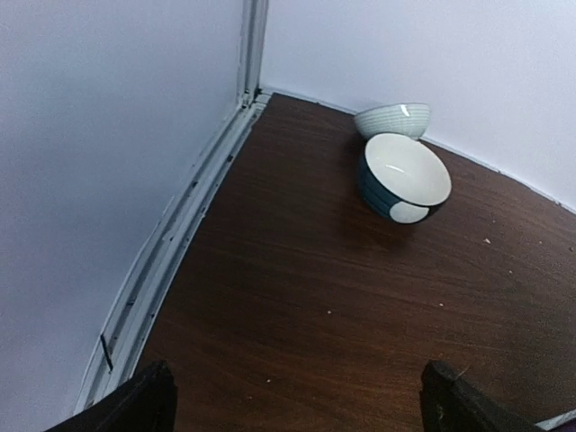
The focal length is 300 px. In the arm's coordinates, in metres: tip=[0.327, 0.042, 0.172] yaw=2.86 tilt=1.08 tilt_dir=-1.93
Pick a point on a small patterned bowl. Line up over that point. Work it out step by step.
Small patterned bowl: pixel (405, 182)
Going straight down, the gripper lands at: (267, 405)
Offset right in the picture ≈ 0.150 m
Offset up in the picture ≈ 0.242 m
Picture right, in the arm's axes = (cos(yaw), sin(yaw)) = (cos(2.86), sin(2.86)) = (-0.961, 0.278)
Picture up, in the arm's axes = (-sin(yaw), cos(yaw)) = (-0.278, -0.961)
Move = offset right × picture right + offset up × picture up = 0.150 × (-0.961, 0.278) + 0.242 × (-0.278, -0.961) = (-0.211, -0.191) m
Target = tip + move = (0.327, 0.042) + (-0.211, -0.191) = (0.116, -0.149) m
Length of the move = √((-0.211)² + (-0.191)²) = 0.285 m
Lined up before moving (within 0.02 m)? 0.285 ≥ 0.02, so no
